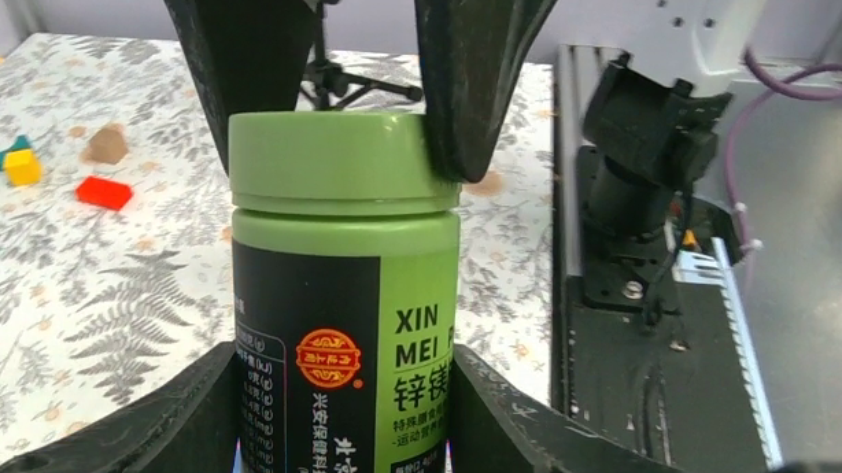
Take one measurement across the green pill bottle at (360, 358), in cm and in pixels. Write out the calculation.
Actual span ≈ 4.4 cm
Edge pixels: (240, 358), (450, 358)
Apparent span = 450 − 240 = 210 px
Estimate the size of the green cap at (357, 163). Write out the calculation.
Actual span ≈ 3.9 cm
Edge pixels: (229, 163), (429, 163)
Apparent span = 429 − 229 = 200 px
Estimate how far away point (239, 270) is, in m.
0.121
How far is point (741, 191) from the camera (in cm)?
54.1
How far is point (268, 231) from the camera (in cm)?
11.1
